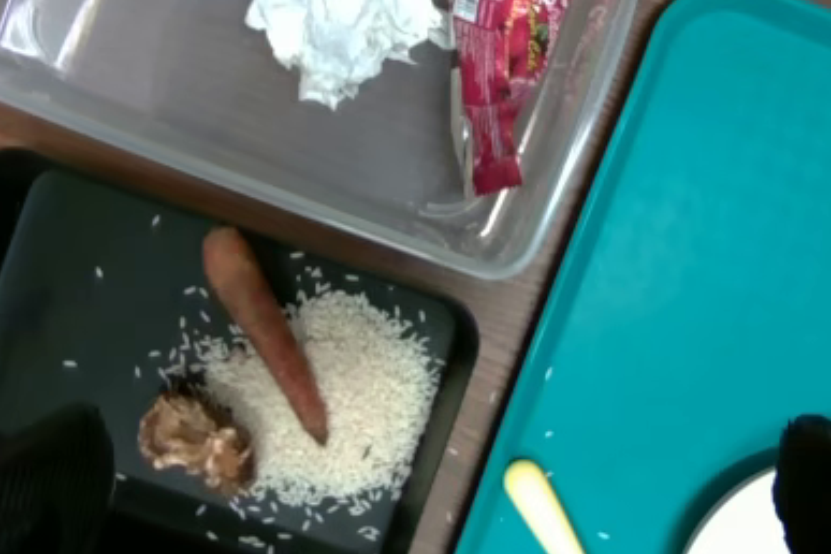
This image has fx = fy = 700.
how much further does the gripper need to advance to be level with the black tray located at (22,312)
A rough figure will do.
0.24 m
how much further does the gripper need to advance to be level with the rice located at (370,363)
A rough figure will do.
0.23 m
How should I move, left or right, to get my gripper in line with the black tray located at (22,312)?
left
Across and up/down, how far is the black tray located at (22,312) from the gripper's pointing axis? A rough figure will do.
left: 0.23 m and down: 0.15 m
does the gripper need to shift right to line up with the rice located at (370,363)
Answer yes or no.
no
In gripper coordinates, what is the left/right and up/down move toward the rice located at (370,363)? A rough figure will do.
left: 0.04 m and down: 0.18 m
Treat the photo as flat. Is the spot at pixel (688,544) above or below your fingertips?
below
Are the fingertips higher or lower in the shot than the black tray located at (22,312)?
lower
